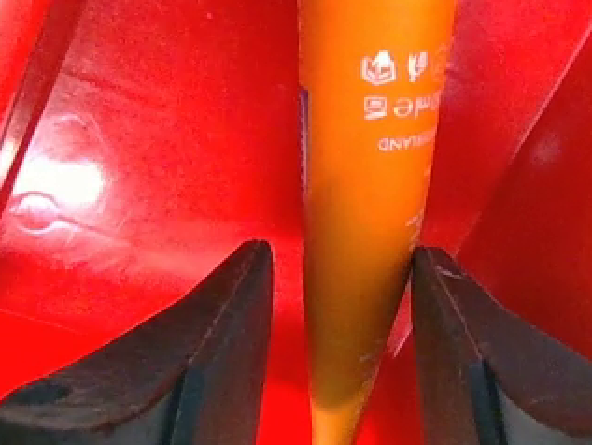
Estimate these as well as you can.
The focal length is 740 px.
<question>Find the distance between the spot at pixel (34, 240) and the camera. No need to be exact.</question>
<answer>Approximately 15 cm</answer>
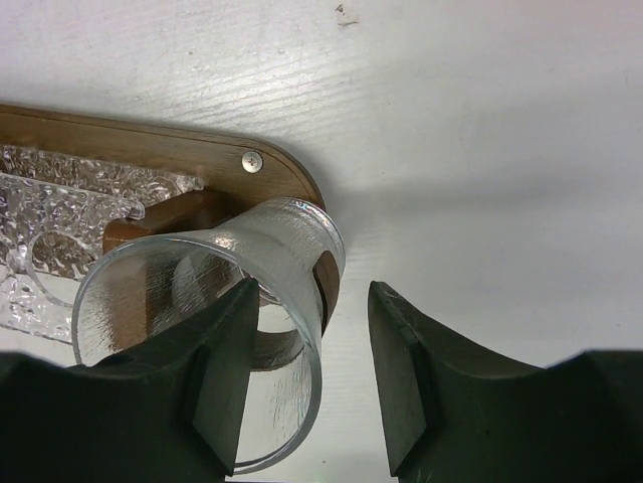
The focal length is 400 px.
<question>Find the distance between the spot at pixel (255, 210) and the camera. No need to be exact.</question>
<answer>Approximately 19 cm</answer>
